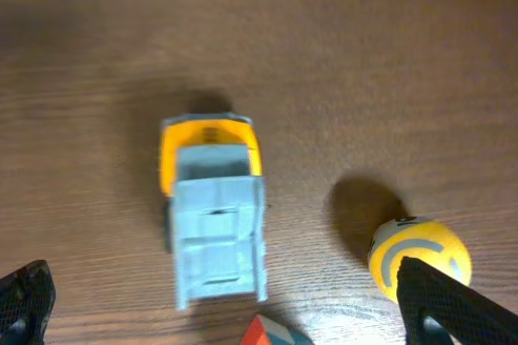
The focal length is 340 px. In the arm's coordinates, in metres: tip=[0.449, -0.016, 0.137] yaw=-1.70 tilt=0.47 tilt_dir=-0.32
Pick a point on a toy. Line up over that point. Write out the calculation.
Toy: pixel (212, 186)
Where the gripper would land: (201, 228)
Error right in the picture ≈ 0.005 m
Error up in the picture ≈ 0.022 m
Picture right, in the arm's axes = (cos(yaw), sin(yaw)) = (cos(-1.70), sin(-1.70)) = (-0.129, -0.992)
Picture up, in the arm's axes = (-sin(yaw), cos(yaw)) = (0.992, -0.129)
Move = error right * picture right + error up * picture up = 0.005 * (-0.129, -0.992) + 0.022 * (0.992, -0.129) = (0.021, -0.008) m
New position = tip + move = (0.449, -0.016) + (0.021, -0.008) = (0.470, -0.024) m
Length of the move = sqrt(0.021^2 + (-0.008)^2) = 0.022 m
Lined up to begin with (within 0.02 m)? 0.022 >= 0.02, so no
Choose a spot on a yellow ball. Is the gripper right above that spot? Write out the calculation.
Yellow ball: pixel (415, 238)
Where the gripper would land: (201, 228)
Error right in the picture ≈ 0.130 m
Error up in the picture ≈ -0.012 m
Picture right, in the arm's axes = (cos(yaw), sin(yaw)) = (cos(-1.70), sin(-1.70)) = (-0.129, -0.992)
Picture up, in the arm's axes = (-sin(yaw), cos(yaw)) = (0.992, -0.129)
Move = error right * picture right + error up * picture up = 0.130 * (-0.129, -0.992) + (-0.012) * (0.992, -0.129) = (-0.029, -0.127) m
New position = tip + move = (0.449, -0.016) + (-0.029, -0.127) = (0.420, -0.143) m
Length of the move = sqrt((-0.029)^2 + (-0.127)^2) = 0.130 m
Lined up (within 0.02 m)? 0.130 >= 0.02, so no
